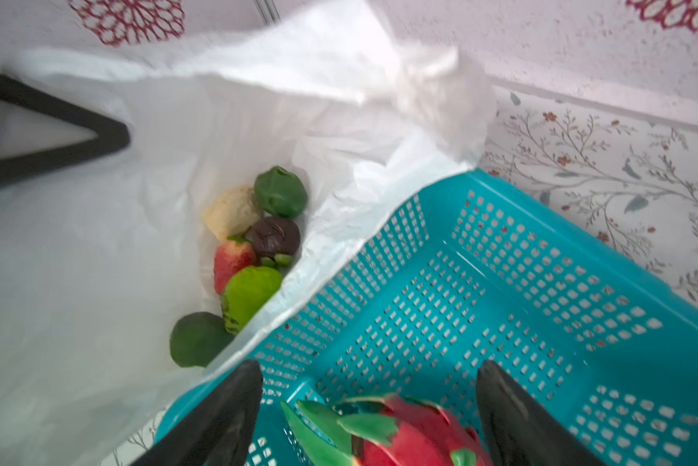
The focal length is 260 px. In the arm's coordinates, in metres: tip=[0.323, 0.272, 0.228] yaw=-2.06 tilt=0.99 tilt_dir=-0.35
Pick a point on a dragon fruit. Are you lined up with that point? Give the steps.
Dragon fruit: pixel (402, 435)
Spot straight below the gripper: (410, 384)
Offset right in the image ~ -0.001 m
Offset up in the image ~ -0.031 m
Image right, in the arm's axes = (cos(yaw), sin(yaw)) = (cos(-2.06), sin(-2.06)) = (-0.470, -0.883)
Image up, in the arm's axes = (-sin(yaw), cos(yaw)) = (0.883, -0.470)
Move = offset right * image right + offset up * image up = -0.001 * (-0.470, -0.883) + (-0.031) * (0.883, -0.470) = (-0.027, 0.015) m
New position = tip + move = (0.323, 0.272) + (-0.027, 0.015) = (0.296, 0.287) m
Length of the move = sqrt((-0.027)**2 + 0.015**2) = 0.031 m
Lined up (within 0.02 m)? 0.031 >= 0.02, so no
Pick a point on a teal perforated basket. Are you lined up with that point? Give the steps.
Teal perforated basket: pixel (564, 283)
Spot straight below the gripper: (410, 384)
Offset right in the image ~ 0.144 m
Offset up in the image ~ 0.073 m
Image right, in the arm's axes = (cos(yaw), sin(yaw)) = (cos(-2.06), sin(-2.06)) = (-0.470, -0.883)
Image up, in the arm's axes = (-sin(yaw), cos(yaw)) = (0.883, -0.470)
Move = offset right * image right + offset up * image up = 0.144 * (-0.470, -0.883) + 0.073 * (0.883, -0.470) = (-0.003, -0.161) m
New position = tip + move = (0.323, 0.272) + (-0.003, -0.161) = (0.320, 0.111) m
Length of the move = sqrt((-0.003)**2 + (-0.161)**2) = 0.161 m
Lined up (within 0.02 m)? 0.161 >= 0.02, so no
